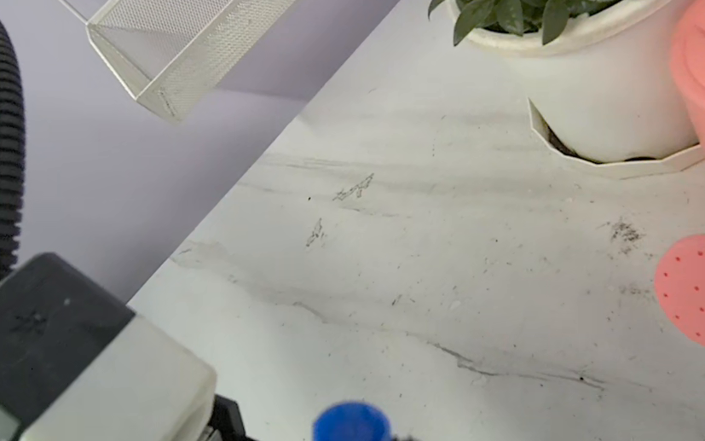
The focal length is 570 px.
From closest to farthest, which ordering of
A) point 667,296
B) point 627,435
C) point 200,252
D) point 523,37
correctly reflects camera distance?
point 667,296 → point 523,37 → point 627,435 → point 200,252

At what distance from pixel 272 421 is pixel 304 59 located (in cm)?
41.0

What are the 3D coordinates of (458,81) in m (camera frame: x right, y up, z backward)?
(0.100, 0.126, -0.538)

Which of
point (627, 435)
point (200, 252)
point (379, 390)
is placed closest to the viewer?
point (627, 435)

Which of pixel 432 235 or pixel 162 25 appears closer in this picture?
pixel 432 235

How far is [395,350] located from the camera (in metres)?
0.434

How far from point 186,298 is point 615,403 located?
0.440 metres

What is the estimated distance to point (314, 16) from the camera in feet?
2.247

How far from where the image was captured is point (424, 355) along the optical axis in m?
0.417

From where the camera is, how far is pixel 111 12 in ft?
1.843

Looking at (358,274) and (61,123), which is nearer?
(358,274)

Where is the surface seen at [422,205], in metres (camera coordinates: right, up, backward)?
(0.058, 0.015, -0.487)

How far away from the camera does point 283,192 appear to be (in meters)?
0.618

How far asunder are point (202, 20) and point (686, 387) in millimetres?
515

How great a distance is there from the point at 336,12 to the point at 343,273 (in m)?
0.344

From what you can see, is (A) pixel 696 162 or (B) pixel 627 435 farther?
(A) pixel 696 162

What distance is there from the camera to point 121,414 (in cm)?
10.4

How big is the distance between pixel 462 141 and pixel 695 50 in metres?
0.247

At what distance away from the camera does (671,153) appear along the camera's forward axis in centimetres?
36.3

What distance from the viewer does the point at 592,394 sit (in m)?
0.339

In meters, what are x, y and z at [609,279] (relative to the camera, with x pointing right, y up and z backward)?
(0.159, -0.032, -0.364)

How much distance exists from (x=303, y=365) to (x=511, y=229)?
7.69 inches

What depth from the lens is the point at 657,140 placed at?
1.162ft
